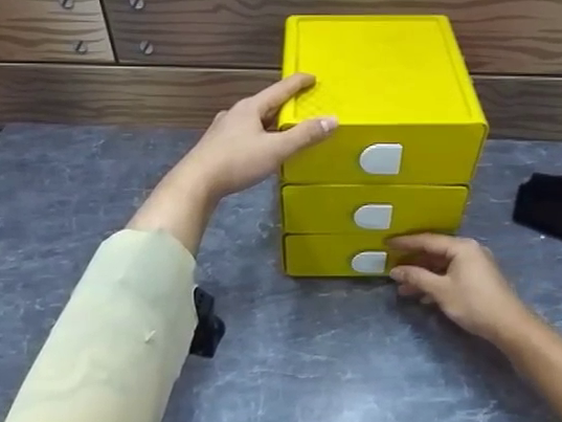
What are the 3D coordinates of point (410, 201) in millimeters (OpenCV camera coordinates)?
(129, -10, 563)

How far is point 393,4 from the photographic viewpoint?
70.2 cm

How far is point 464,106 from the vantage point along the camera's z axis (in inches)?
20.20

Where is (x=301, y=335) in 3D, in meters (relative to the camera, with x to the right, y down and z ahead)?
(0.022, 0.132, 0.611)

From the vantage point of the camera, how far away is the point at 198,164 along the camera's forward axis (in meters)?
0.45

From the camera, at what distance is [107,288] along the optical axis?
1.200 ft

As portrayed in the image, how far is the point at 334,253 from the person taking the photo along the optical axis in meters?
0.62

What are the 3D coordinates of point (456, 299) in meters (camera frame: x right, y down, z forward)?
(0.165, 0.082, 0.533)

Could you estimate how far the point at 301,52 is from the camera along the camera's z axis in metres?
0.59

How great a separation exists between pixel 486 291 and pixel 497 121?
1.234 feet

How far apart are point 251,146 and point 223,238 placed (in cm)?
26.2

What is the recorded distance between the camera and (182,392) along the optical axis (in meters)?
0.57

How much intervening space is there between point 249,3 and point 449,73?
29.6cm

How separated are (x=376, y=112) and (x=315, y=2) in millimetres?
267

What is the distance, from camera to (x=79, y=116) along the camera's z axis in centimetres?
87.0

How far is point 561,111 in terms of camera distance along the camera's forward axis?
31.03 inches
